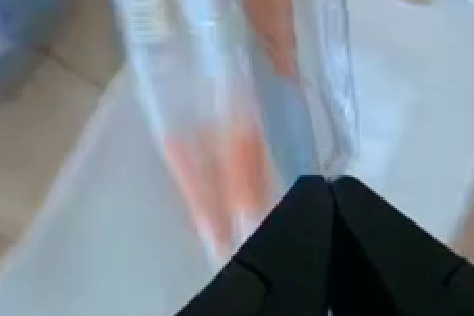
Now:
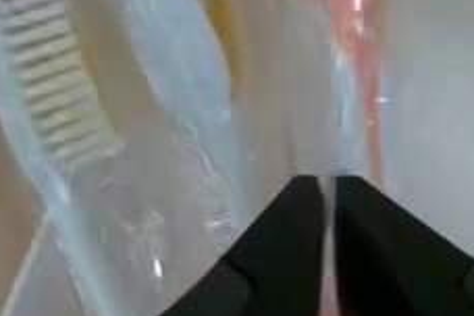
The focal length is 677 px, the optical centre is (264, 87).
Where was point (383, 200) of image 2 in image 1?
on the gripper
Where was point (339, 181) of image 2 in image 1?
on the gripper
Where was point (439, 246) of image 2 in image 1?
on the gripper
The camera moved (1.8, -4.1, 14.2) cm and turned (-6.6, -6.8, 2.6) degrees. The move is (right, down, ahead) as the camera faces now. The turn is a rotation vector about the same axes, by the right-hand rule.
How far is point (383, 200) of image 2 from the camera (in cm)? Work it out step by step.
In image 1: it moves with the camera, so can't triangulate
Depth by eye ≈ 9.4 cm
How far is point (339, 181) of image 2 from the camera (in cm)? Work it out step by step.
In image 1: it moves with the camera, so can't triangulate
Depth by eye ≈ 10.4 cm
